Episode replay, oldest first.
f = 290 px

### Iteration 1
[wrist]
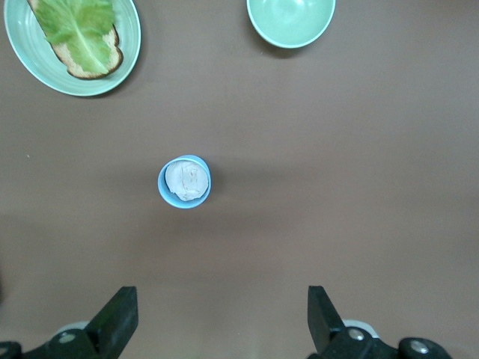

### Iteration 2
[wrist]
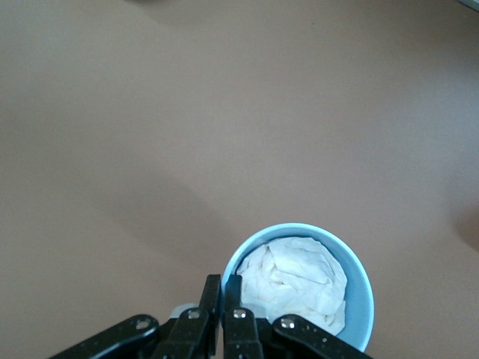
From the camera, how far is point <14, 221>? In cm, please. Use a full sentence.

In this image, the depth of point <14, 221> is roughly 35.3 centimeters.

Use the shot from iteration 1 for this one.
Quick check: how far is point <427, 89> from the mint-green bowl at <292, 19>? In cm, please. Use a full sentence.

From point <427, 89> to the mint-green bowl at <292, 19> it is 28.1 centimeters.

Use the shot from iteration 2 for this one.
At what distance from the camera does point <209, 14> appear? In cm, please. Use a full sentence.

Point <209, 14> appears at a camera distance of 36.7 centimeters.

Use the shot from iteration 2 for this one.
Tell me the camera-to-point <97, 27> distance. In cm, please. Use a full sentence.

The distance between the lens and point <97, 27> is 37.8 centimeters.

